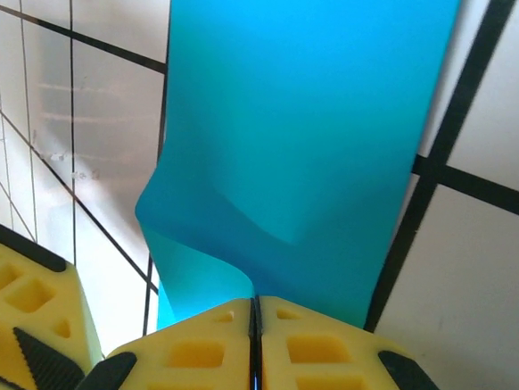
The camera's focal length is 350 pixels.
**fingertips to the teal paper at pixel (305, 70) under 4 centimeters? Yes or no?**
No.

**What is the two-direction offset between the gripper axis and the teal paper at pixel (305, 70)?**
1.2 centimeters to the right; 5.9 centimeters up.

